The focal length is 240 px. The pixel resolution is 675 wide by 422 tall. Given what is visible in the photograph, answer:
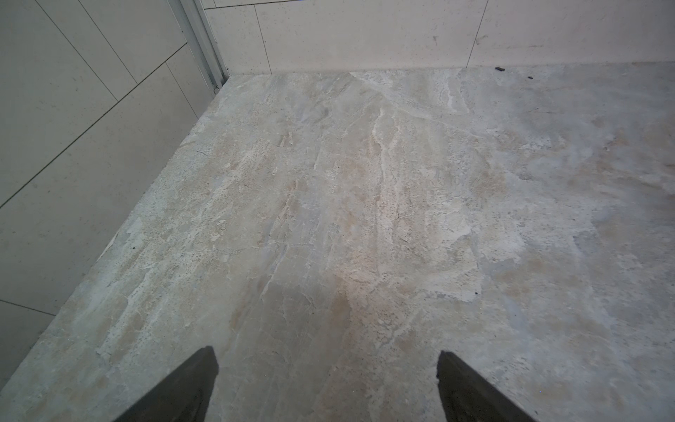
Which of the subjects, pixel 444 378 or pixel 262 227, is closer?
pixel 444 378

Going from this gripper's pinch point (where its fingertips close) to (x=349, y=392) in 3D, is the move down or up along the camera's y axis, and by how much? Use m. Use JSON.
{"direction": "down", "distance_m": 0.047}

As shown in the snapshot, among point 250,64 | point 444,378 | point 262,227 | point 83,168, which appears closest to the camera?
point 444,378

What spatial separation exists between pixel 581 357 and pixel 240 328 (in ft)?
0.678

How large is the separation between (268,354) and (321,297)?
1.85 inches

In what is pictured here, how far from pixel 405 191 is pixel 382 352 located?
12.3 centimetres

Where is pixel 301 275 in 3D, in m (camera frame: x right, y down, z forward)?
(-0.023, 0.044, 0.179)

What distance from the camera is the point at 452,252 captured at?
0.176 m

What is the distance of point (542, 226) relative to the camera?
180mm

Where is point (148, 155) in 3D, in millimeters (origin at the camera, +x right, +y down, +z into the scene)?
(-241, -72, 309)

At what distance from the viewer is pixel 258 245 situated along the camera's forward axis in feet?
0.648

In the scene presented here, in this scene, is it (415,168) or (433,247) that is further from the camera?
(415,168)

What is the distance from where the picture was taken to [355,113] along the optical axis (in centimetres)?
28.7

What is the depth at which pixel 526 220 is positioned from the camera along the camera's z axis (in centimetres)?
18.4

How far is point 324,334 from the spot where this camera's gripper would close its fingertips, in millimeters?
65

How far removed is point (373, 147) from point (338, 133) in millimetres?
47

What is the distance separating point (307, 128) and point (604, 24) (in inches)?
14.41

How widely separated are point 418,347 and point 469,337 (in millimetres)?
32

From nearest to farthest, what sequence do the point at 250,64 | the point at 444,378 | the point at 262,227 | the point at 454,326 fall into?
the point at 444,378
the point at 454,326
the point at 262,227
the point at 250,64

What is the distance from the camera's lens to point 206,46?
1.200 feet

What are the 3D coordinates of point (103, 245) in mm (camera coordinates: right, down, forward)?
(-258, 34, 265)

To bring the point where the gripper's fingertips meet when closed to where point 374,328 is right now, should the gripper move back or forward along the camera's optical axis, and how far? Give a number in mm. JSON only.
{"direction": "forward", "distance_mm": 58}

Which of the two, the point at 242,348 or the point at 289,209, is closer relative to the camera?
the point at 242,348

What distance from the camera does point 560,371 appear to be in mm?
131

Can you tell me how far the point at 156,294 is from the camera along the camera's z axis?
0.602 ft

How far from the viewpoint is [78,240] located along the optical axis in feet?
0.796

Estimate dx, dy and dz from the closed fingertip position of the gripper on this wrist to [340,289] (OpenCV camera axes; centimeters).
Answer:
(0.5, 0.1, 7.4)
